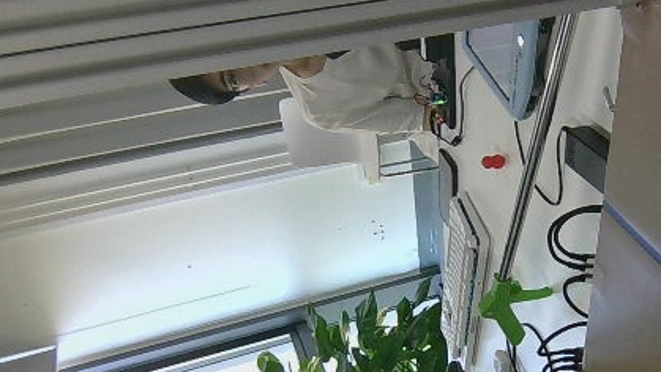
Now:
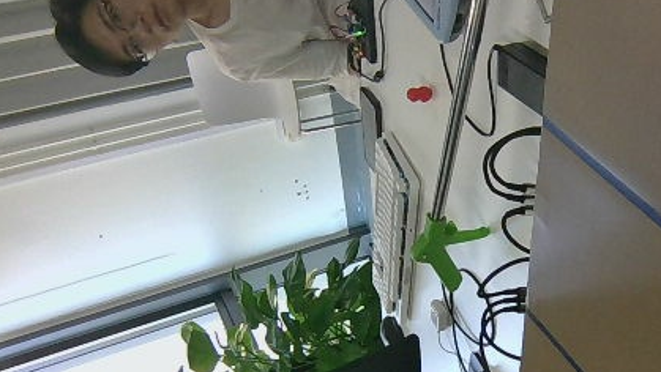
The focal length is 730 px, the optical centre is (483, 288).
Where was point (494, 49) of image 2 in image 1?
[563, 130]
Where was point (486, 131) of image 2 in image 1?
[553, 201]
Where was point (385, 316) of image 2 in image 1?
[451, 360]
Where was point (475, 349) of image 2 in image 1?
out of view
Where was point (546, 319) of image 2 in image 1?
out of view
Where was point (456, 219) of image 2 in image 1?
[522, 280]
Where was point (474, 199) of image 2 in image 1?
[539, 260]
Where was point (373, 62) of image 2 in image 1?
[452, 128]
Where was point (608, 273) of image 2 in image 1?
[658, 345]
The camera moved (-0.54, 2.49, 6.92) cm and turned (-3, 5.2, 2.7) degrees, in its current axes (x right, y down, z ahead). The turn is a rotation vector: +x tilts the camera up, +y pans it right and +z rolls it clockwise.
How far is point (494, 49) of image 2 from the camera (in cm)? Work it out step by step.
Same point in image 1: (563, 130)
Lens distortion: small
Corrected for the turn = (563, 130) rotated by (3, -5.2, -2.7) degrees = (489, 88)
Parallax in y = 88 − 49 = 39 px
Pixels from centre = 88 − 288 = -200 px
Depth = (focal length × move down − pixels from centre × move ahead) ÷ parallax = (730 × 2.49 − (-200) × 6.92) ÷ 39 = (1817.7 − (-1384)) ÷ 39 = 3201.7 ÷ 39 = 82.1 cm
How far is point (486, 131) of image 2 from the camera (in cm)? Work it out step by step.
Same point in image 1: (553, 201)
Lens distortion: small
Corrected for the turn = (553, 201) rotated by (3, -5.2, -2.7) degrees = (482, 161)
Parallax in y = 161 − 131 = 30 px
Pixels from centre = 161 − 288 = -127 px
Depth = (focal length × move down − pixels from centre × move ahead) ÷ parallax = (730 × 2.49 − (-127) × 6.92) ÷ 30 = (1817.7 − (-878.84)) ÷ 30 = 2696.54 ÷ 30 = 89.9 cm
